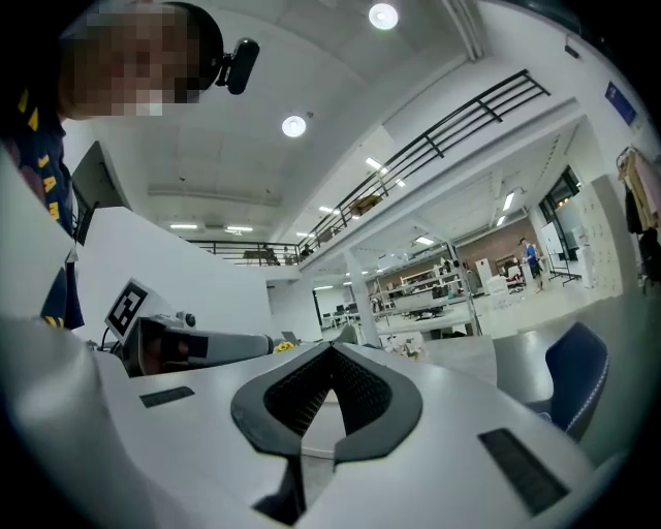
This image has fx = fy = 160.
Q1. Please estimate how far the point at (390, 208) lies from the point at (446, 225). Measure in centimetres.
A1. 248 centimetres

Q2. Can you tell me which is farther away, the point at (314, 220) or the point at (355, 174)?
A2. The point at (314, 220)

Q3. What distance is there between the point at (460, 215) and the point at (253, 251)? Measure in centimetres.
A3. 610 centimetres

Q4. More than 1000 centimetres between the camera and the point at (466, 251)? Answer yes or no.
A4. No

